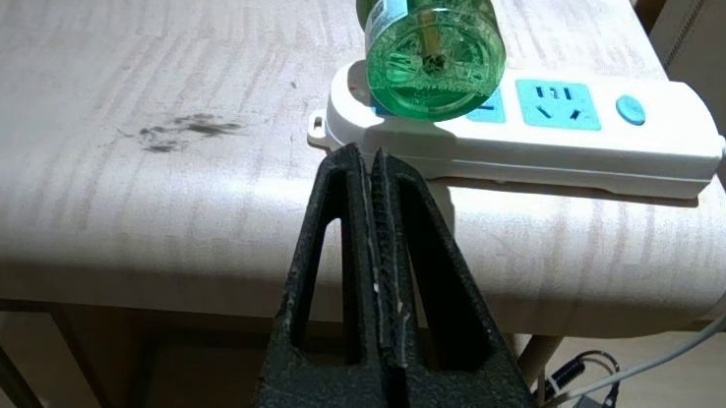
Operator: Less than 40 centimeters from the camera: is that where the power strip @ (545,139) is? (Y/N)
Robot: Y.
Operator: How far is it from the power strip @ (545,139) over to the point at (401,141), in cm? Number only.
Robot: 6.0
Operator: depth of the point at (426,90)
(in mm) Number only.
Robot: 213
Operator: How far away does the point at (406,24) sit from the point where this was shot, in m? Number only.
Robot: 0.196
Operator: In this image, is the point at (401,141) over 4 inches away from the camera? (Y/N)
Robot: Y.
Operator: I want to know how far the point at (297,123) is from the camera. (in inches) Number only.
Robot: 12.4
